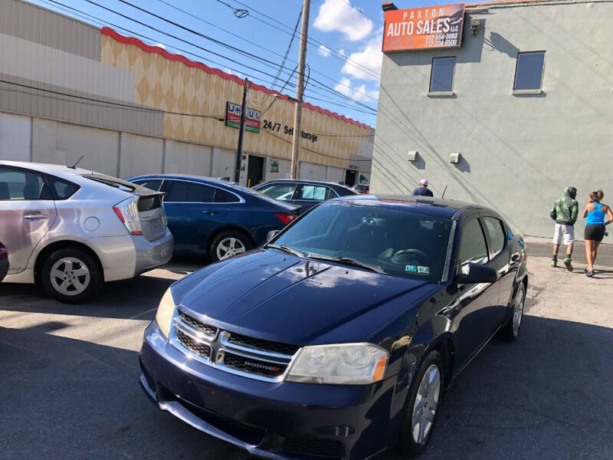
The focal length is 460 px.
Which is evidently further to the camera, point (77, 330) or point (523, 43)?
point (523, 43)

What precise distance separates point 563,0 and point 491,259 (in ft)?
44.9

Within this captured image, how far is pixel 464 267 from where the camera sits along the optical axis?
10.8ft

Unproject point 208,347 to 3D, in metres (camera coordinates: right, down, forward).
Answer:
(-0.52, 0.62, 2.41)

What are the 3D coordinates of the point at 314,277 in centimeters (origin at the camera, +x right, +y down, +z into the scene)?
(5, 31, 295)

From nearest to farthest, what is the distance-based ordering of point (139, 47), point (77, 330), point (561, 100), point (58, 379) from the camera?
point (58, 379) < point (77, 330) < point (561, 100) < point (139, 47)

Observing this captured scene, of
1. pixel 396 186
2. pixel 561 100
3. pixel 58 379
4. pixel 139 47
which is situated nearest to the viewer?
pixel 58 379

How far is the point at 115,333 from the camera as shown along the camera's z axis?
14.2ft

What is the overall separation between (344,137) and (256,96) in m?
14.6

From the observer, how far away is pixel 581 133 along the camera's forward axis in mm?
14008

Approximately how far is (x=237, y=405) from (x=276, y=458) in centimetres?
31

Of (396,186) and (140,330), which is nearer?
(140,330)

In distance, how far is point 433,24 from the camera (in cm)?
1552

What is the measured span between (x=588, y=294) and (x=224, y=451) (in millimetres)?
7070

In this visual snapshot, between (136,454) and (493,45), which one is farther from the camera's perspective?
(493,45)

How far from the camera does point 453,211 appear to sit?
3705 millimetres

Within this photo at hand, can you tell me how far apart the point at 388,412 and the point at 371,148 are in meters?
55.3

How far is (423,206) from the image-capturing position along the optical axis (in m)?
3.84

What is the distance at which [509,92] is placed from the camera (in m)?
14.8

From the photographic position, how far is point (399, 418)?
2.39m

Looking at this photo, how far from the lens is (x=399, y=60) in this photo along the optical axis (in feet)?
53.7

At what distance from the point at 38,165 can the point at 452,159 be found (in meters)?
13.4

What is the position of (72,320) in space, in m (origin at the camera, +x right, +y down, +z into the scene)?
(-2.37, 0.92, 4.61)
